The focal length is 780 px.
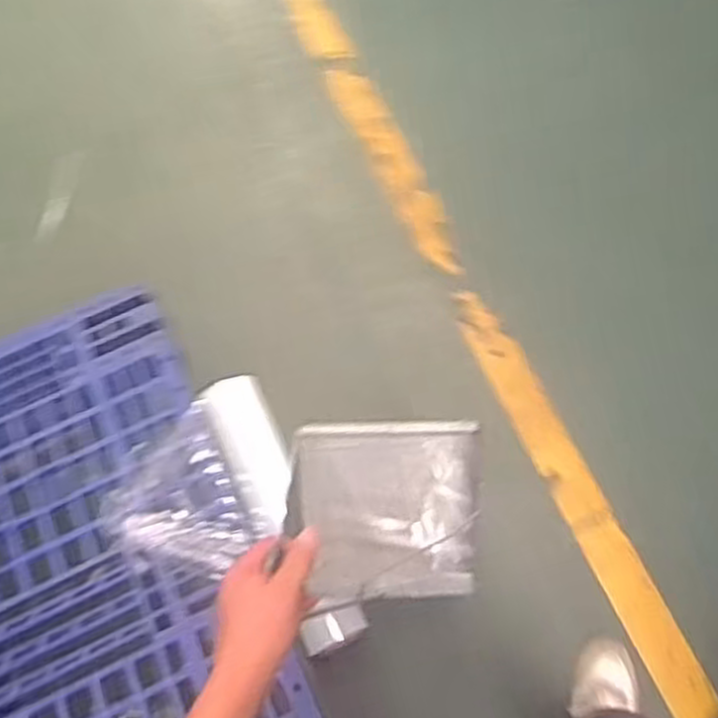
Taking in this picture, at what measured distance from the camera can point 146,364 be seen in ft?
4.65

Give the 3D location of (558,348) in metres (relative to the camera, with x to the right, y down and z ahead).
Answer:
(0.539, -0.030, 2.096)

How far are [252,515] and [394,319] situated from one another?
1.592 feet

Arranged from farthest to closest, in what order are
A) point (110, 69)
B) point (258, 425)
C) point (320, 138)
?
point (110, 69)
point (320, 138)
point (258, 425)

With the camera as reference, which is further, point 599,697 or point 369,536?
point 599,697

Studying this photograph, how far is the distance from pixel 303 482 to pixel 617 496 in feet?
3.78

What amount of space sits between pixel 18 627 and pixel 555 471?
37.52 inches

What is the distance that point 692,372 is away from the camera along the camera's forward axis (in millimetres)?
1789

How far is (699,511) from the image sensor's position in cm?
182.9

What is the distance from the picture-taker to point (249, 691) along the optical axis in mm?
540

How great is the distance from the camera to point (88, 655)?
4.218ft

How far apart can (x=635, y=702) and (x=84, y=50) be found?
185.1 cm

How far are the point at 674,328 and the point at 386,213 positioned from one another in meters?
0.76

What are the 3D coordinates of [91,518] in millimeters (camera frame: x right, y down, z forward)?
(-452, 268, 1354)

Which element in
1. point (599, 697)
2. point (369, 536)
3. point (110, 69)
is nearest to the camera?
point (369, 536)

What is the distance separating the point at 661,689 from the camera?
1338 millimetres

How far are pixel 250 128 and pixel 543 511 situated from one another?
1012 millimetres

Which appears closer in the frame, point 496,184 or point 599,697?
point 599,697

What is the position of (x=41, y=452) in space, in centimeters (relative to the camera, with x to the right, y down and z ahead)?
(-55.2, 16.1, 138.9)

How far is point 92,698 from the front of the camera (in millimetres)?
1271

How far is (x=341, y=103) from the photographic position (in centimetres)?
170.9

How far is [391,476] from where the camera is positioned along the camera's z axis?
116.0 cm

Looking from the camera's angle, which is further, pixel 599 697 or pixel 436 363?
pixel 436 363
